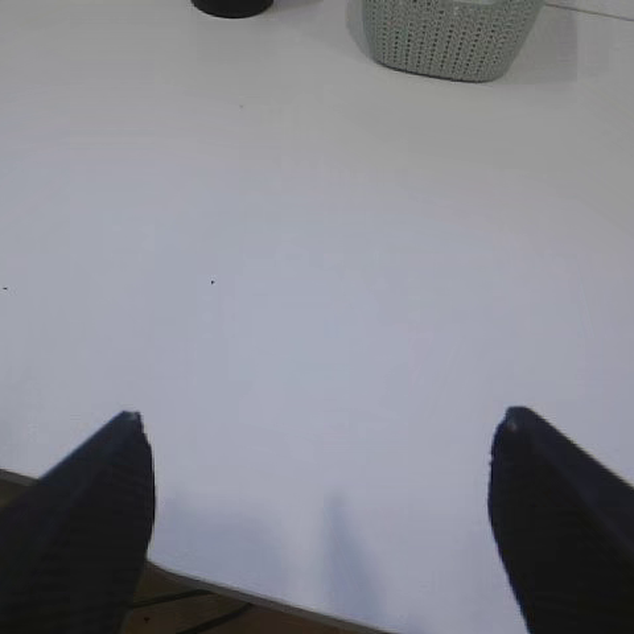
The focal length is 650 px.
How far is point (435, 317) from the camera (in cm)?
40.1
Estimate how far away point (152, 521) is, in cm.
11.7
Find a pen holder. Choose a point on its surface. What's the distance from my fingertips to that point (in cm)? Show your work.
Where the fingertips would meet: pixel (319, 427), depth ≈ 12.1 cm
Pen holder: pixel (462, 40), depth ≈ 51.9 cm
Ahead = object depth - fingertip depth = 51.9 - 12.1 = 39.8 cm
Right of the fingertips ≈ 11.0 cm
Down from the fingertips ≈ -22.6 cm
Total distance = √(ahead² + right² + down²) = √(39.8² + 11.0² + (-22.6)²) = 47.1 cm
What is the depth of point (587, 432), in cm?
36.0
